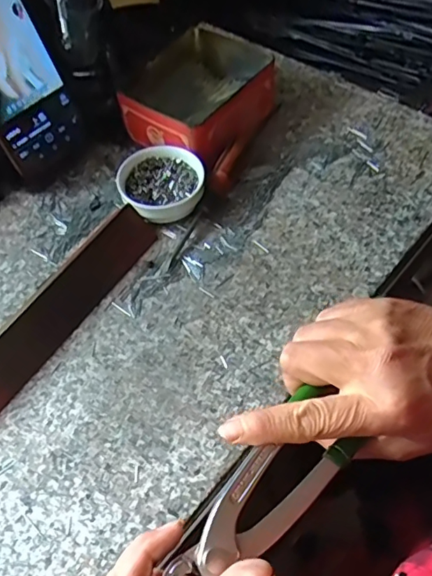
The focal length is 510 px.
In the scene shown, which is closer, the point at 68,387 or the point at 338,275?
the point at 68,387

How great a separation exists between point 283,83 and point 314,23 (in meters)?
0.10

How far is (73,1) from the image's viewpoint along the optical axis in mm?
556

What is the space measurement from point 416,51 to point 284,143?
176 millimetres

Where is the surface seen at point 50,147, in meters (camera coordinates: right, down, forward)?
(-0.146, -0.117, 0.491)

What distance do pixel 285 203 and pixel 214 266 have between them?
0.09 m

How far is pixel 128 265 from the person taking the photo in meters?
0.44

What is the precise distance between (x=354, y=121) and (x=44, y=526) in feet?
1.49

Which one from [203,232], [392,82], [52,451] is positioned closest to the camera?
[52,451]

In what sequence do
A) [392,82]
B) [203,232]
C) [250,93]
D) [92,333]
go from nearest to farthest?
1. [92,333]
2. [203,232]
3. [250,93]
4. [392,82]

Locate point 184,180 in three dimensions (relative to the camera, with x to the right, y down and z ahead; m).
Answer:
(-0.027, -0.086, 0.466)

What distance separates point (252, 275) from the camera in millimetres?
423

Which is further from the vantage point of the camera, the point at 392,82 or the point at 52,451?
the point at 392,82

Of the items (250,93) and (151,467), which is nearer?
(151,467)

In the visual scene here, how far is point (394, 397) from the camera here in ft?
0.74

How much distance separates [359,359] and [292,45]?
49.0 centimetres

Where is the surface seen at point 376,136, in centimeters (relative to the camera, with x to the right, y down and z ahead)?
(15.2, -13.6, 52.2)

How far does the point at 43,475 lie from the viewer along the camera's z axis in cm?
32.5

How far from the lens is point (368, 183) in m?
0.48

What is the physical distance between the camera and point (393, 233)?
440 mm

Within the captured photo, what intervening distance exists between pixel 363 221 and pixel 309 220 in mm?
46

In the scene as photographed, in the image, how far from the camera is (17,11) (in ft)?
1.49

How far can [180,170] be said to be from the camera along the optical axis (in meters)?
0.47
